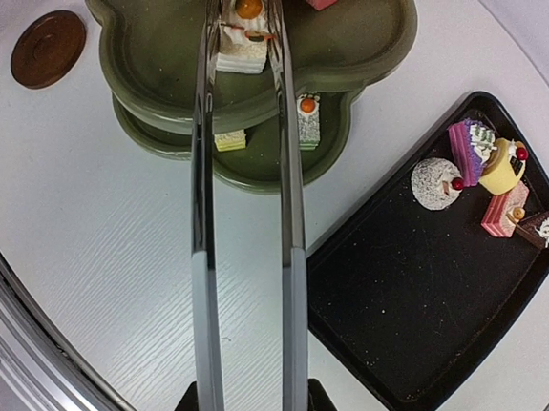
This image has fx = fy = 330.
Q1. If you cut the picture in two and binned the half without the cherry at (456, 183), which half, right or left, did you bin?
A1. Left

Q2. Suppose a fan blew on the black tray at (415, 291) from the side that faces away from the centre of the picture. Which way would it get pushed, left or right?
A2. Left

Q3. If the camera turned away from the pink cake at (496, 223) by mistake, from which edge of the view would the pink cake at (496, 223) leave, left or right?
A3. Right

